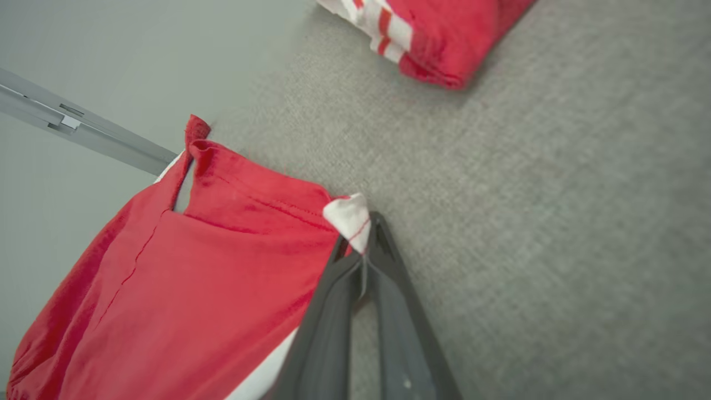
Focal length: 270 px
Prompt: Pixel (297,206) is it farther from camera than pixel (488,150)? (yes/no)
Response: Yes

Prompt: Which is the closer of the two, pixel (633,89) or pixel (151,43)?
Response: Pixel (633,89), I think.

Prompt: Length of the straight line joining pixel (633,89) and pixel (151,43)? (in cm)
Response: About 64 centimetres.

